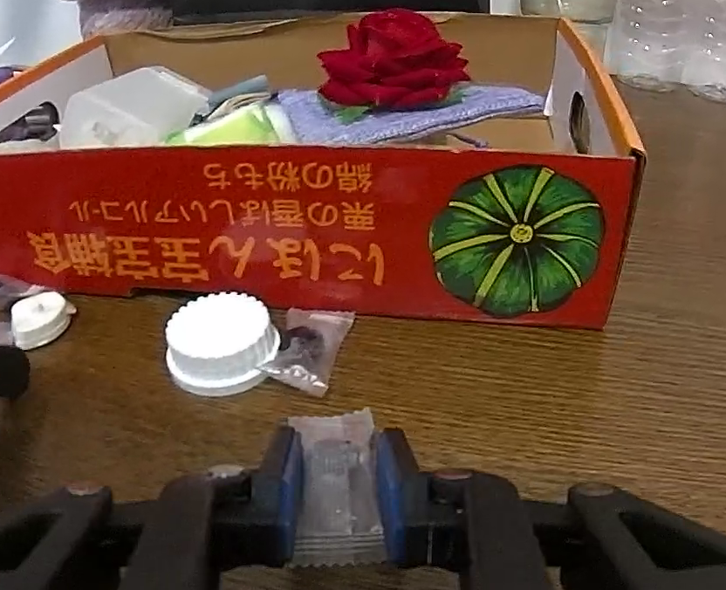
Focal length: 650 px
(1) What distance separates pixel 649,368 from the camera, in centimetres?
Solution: roughly 21.4 centimetres
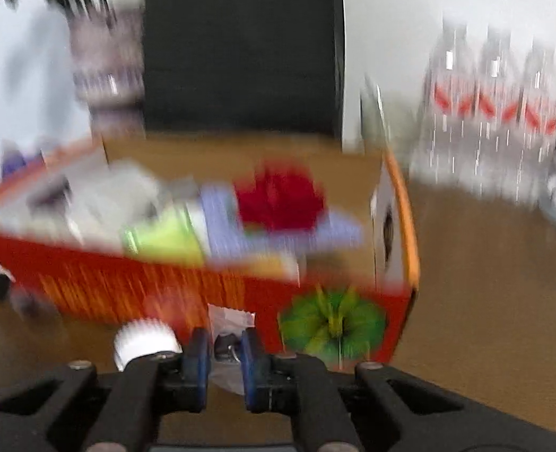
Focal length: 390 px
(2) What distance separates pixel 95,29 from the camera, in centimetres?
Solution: roughly 45.7 centimetres
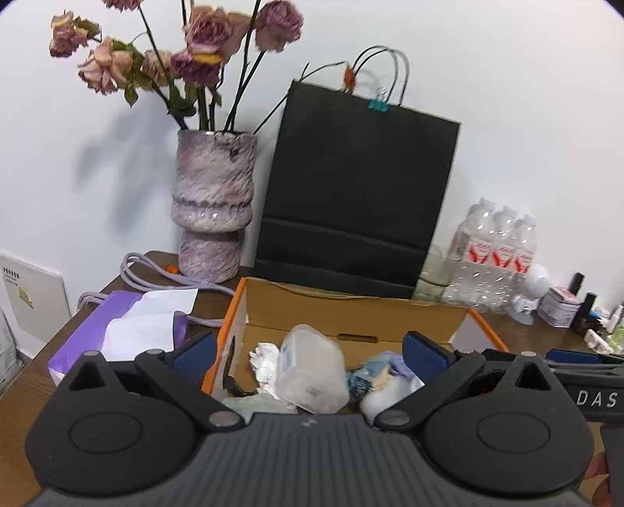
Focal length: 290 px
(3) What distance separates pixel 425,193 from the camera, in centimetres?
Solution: roughly 38.8 centimetres
